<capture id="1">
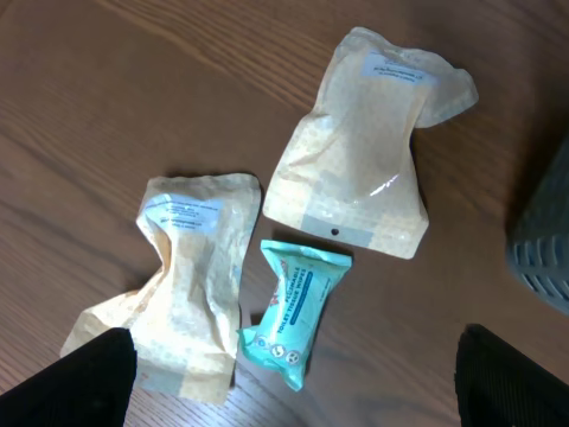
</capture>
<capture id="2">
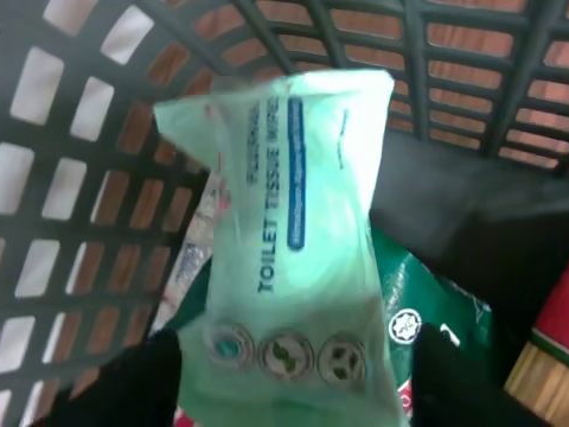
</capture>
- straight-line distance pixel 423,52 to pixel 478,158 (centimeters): 9.9
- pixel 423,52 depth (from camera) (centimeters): 14.1
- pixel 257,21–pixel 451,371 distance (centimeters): 14.2
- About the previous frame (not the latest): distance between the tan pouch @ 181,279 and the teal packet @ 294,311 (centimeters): 10.6
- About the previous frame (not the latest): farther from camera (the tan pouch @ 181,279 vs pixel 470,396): tan pouch @ 181,279
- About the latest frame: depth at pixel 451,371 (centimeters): 7.7
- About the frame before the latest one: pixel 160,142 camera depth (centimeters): 41.8
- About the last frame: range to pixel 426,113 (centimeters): 19.4
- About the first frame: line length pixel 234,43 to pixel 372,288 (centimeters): 30.3
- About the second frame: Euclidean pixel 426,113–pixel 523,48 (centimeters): 7.5
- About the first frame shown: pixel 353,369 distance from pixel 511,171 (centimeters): 24.9
